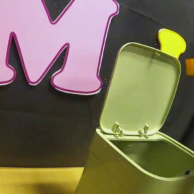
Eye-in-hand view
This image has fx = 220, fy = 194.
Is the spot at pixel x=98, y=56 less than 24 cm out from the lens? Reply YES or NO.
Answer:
NO
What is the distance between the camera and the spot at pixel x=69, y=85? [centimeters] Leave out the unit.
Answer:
53
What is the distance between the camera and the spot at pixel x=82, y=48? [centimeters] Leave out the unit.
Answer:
52
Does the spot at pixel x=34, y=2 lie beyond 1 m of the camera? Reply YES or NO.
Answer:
NO
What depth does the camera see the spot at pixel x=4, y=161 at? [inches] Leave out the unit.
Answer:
22
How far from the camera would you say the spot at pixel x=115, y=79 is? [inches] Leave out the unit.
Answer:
16
